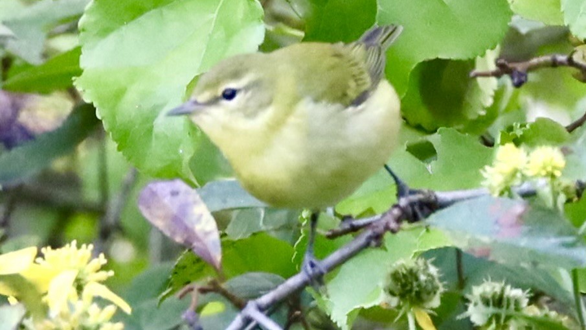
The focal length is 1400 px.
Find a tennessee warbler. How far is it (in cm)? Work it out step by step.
Pixel: (301, 119)
Edges: (168, 113), (399, 103)
Apparent size = sqrt((399 - 168)**2 + (113 - 103)**2) = 231 px
Real size ~ 8.4 cm
Depth = focal length * real size / apparent size = 1400 * 8.4 / 231 = 50.9 cm
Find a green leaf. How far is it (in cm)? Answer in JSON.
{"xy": [172, 35], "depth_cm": 49.4}
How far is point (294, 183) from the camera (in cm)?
48.4
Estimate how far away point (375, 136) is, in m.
0.497
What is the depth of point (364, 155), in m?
0.490
